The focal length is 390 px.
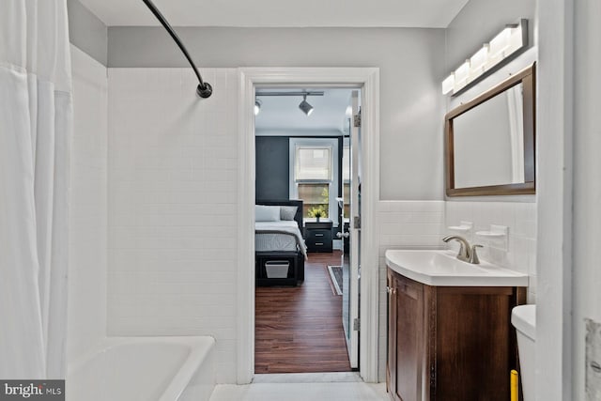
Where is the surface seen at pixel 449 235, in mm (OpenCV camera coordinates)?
(1002, 234, 2604)

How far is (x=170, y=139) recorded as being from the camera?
2.65m

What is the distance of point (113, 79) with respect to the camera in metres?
2.64

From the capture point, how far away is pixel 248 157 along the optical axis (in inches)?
104

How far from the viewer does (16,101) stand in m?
0.67

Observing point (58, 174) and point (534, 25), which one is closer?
point (58, 174)

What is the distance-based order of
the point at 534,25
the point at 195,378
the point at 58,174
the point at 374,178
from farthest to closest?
the point at 374,178 → the point at 195,378 → the point at 534,25 → the point at 58,174

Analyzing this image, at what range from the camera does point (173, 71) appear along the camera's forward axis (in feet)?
8.68

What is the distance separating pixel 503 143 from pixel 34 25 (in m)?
1.99

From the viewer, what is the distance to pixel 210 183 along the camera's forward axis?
2654mm

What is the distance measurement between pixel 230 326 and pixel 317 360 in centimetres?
78

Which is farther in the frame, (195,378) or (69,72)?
(195,378)

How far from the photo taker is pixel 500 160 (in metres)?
2.01

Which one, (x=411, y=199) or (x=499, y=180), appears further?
(x=411, y=199)

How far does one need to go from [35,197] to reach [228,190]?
195 cm

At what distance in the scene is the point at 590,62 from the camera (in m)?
0.43

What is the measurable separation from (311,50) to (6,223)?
235 cm

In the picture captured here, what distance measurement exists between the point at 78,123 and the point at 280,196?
228 inches

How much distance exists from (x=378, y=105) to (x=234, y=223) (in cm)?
128

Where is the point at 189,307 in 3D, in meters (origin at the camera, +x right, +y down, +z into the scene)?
(-0.76, 0.74, 2.66)

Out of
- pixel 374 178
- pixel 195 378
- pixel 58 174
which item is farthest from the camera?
pixel 374 178

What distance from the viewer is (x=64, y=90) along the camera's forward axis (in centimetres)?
78

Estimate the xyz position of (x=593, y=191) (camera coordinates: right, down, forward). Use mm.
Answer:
(324, -10, 428)
